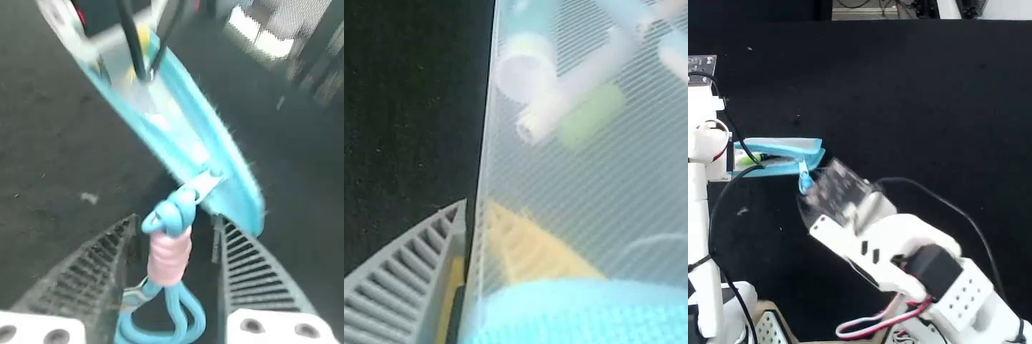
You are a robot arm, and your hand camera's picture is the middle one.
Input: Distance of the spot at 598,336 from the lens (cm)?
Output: Around 7.3cm
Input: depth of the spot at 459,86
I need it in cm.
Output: Around 26.8cm
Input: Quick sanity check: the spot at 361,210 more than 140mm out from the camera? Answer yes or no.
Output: Yes
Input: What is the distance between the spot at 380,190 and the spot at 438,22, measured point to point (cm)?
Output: Around 9.2cm
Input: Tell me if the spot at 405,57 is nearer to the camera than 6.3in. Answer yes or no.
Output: No
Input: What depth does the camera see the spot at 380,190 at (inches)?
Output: Around 10.8in
